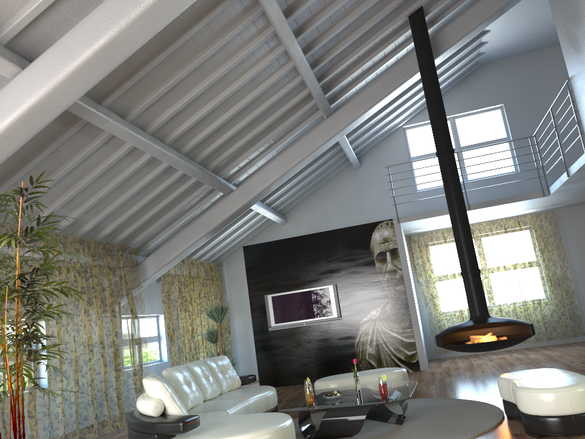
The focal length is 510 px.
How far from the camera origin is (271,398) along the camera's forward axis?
18.3 feet

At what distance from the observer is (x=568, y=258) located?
961cm

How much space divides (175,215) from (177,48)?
3.62 m

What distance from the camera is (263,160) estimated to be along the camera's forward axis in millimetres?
8461

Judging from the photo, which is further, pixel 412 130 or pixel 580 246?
pixel 412 130

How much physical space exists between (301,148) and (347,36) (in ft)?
5.99

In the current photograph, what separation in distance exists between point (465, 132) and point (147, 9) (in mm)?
8337

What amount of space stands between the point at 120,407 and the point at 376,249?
843 centimetres

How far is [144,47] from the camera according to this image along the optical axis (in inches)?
191

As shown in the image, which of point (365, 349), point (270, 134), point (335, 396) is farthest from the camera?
point (365, 349)

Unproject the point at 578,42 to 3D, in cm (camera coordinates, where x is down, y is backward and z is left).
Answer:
(-203, -582, -329)

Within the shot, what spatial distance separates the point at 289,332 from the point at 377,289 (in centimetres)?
177

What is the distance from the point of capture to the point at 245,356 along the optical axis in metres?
10.9

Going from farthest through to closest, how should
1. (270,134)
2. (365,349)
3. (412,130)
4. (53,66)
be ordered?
(412,130), (365,349), (270,134), (53,66)

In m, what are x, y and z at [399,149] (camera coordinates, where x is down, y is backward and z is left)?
(-1.49, -10.80, -2.27)

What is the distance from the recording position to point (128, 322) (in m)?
11.4

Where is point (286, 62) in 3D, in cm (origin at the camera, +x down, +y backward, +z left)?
(-200, -643, 8)

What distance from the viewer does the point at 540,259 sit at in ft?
49.1

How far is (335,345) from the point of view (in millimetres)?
8833

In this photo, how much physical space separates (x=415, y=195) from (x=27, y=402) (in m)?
8.19

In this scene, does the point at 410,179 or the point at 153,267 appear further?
the point at 410,179

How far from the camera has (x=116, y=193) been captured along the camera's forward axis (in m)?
6.69
